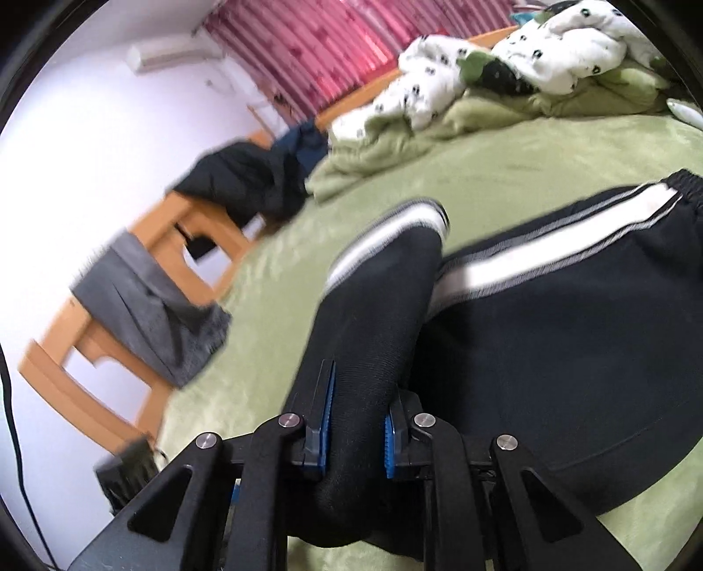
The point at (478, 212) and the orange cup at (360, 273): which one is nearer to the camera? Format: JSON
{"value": null}
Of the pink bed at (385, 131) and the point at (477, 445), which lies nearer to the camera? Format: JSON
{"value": null}
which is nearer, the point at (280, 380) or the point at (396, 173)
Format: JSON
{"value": "point at (280, 380)"}
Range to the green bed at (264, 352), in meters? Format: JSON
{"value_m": 0.429}
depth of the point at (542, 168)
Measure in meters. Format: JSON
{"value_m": 0.318}
